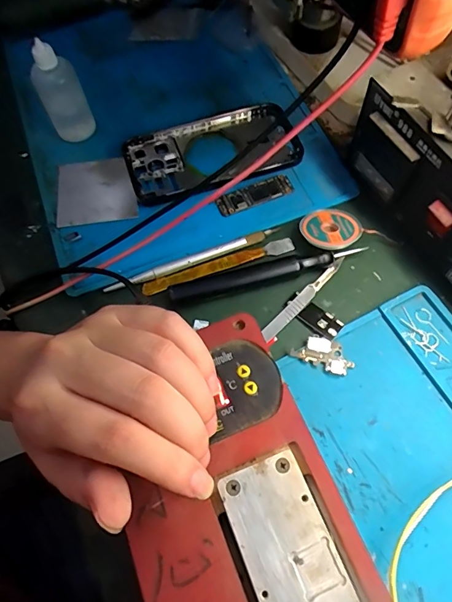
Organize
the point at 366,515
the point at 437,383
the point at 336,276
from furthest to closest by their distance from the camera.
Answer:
1. the point at 336,276
2. the point at 437,383
3. the point at 366,515

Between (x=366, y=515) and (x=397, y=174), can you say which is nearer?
(x=366, y=515)

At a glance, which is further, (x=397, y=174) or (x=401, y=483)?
(x=397, y=174)

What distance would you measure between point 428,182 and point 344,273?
0.269ft

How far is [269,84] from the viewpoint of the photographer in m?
0.394

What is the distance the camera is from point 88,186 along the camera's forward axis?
0.359 metres

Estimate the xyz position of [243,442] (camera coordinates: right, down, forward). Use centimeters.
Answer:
(0.9, 7.2, 21.0)

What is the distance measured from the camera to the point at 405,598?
224mm

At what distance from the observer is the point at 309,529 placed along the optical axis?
18.9cm

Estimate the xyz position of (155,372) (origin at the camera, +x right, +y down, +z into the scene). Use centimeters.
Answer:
(-3.0, 3.1, 17.7)

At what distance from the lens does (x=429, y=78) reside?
27.1cm

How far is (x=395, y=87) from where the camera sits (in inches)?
10.52

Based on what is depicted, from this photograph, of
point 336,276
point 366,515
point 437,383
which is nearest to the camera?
point 366,515

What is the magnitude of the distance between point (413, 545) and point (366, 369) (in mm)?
103

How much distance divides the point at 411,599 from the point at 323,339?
0.500ft

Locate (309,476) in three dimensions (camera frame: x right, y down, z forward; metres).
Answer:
(0.041, 0.087, 0.206)

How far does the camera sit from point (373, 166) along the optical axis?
0.301m

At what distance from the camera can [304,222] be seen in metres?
0.321

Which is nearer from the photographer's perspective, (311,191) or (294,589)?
(294,589)

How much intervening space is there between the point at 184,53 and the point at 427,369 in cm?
35.0

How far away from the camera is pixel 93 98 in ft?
1.121

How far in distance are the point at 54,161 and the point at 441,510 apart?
1.257ft

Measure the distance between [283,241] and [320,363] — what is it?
0.101 m
